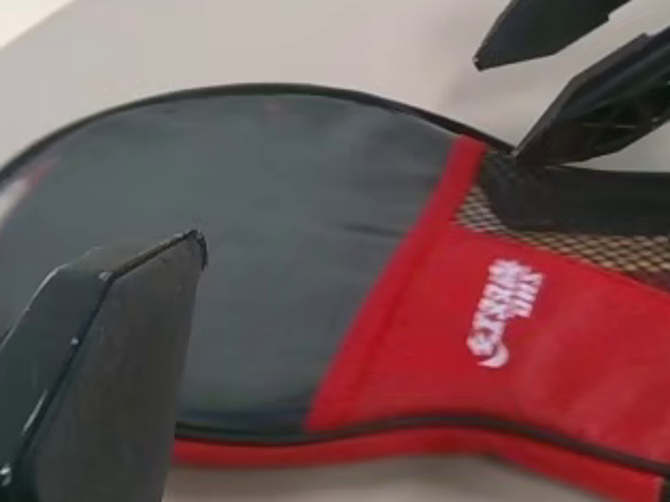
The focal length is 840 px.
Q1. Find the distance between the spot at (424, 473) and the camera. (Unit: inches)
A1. It's roughly 9.4 in from the lens.

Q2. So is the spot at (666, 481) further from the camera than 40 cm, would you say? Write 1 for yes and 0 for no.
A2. 0

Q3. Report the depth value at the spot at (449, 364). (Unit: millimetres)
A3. 235 mm.

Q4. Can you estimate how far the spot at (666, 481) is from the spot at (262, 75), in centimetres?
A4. Best guess: 27.4 cm.

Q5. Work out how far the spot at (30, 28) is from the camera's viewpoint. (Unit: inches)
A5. 19.6 in, roughly.

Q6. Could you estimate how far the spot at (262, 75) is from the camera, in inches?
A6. Around 16.1 in.

